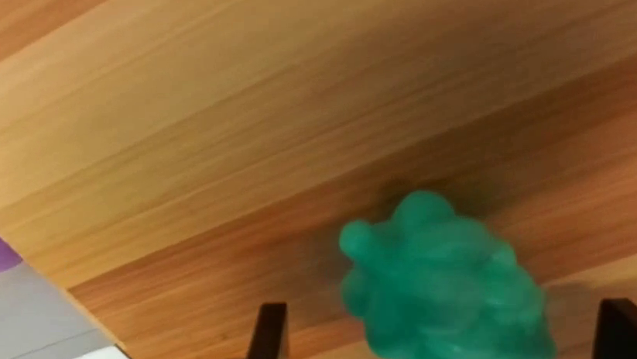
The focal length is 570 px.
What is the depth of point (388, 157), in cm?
14.3
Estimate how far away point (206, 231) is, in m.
0.158
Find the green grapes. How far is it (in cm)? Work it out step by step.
Location: (447, 291)
Opposite edges: (365, 334), (518, 260)
Apparent size = √((518 - 365)² + (334 - 260)²) = 170 px
True size ≈ 4.0 cm
Depth = focal length · true size / apparent size = 570 · 4.0 / 170 = 13.4 cm
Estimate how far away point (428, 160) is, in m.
0.143
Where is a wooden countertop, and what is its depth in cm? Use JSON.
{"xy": [219, 113], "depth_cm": 13.6}
